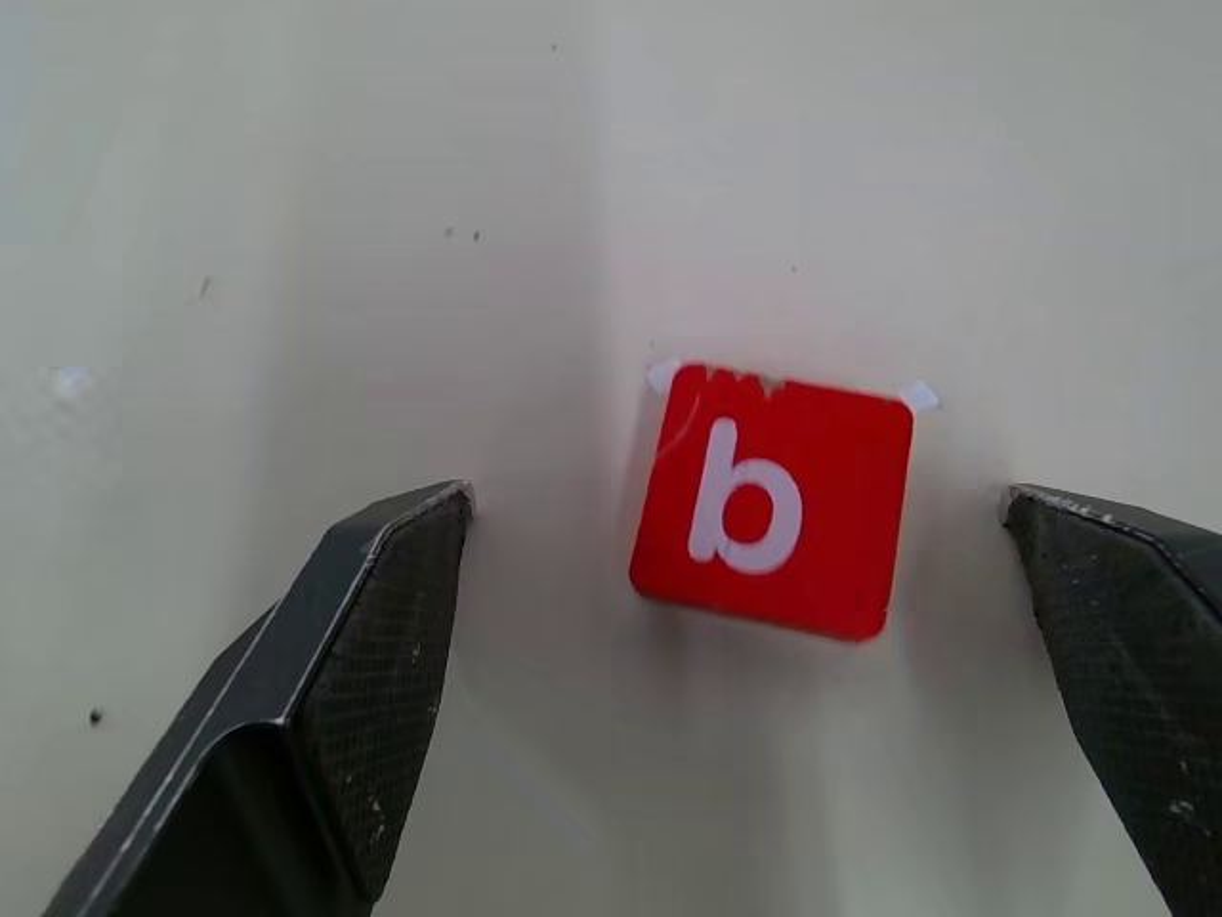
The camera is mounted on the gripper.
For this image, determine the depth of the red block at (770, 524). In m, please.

About 0.09 meters

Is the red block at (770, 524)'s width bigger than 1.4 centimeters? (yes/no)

Yes

